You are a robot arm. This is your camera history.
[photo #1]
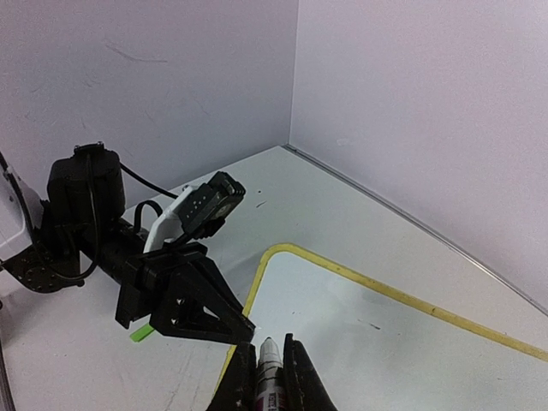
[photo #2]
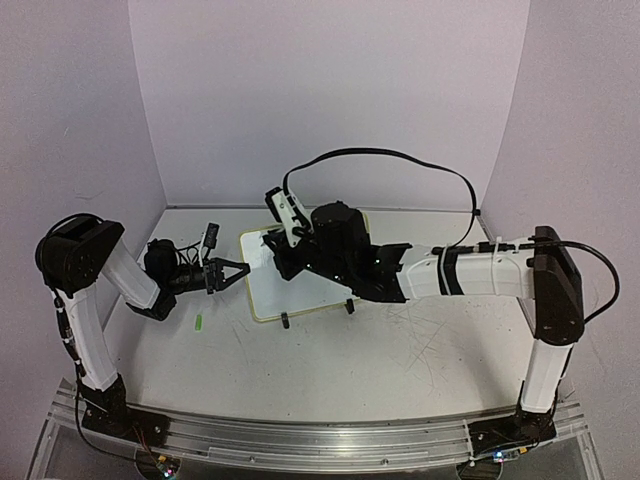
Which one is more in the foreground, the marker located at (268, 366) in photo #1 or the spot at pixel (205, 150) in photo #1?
the marker located at (268, 366) in photo #1
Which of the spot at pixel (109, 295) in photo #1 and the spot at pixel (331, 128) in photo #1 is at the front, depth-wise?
the spot at pixel (109, 295) in photo #1
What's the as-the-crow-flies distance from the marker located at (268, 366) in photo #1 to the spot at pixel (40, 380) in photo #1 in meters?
0.388 metres
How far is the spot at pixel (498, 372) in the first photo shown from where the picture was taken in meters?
0.137 metres
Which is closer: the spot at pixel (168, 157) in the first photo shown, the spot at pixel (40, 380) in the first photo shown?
the spot at pixel (40, 380) in the first photo shown
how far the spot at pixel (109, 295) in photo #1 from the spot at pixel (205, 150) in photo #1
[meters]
0.363 metres
